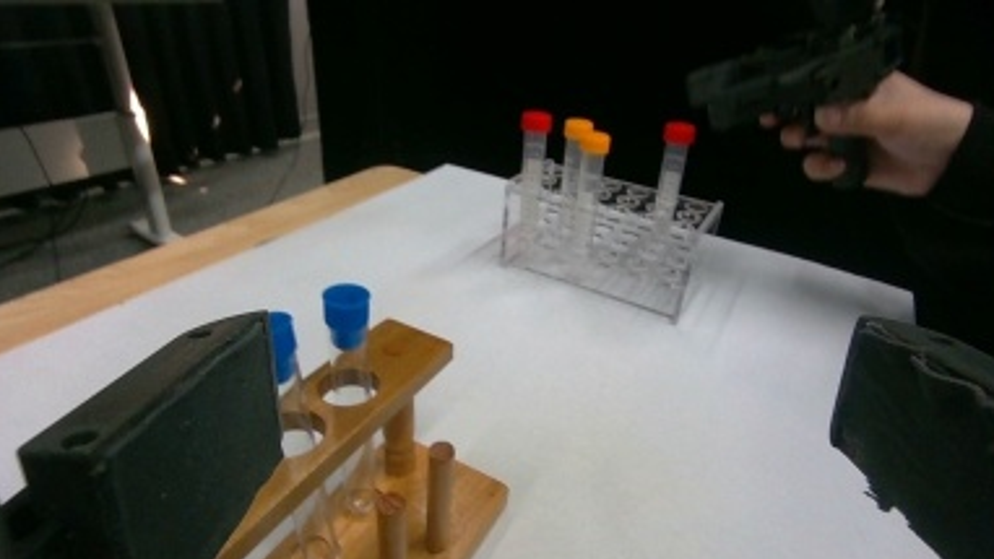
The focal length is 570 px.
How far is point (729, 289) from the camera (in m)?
0.480
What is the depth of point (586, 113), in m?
1.100
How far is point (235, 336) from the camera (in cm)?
7.9
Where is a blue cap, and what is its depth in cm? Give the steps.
Pixel: (347, 297)
Edge pixels: (346, 284), (346, 349)
Apparent span = 349 - 284 = 65 px
True span: about 2.3 cm
Distance from the camera = focal length * true span / apparent span = 570 * 2.3 / 65 = 20.2 cm
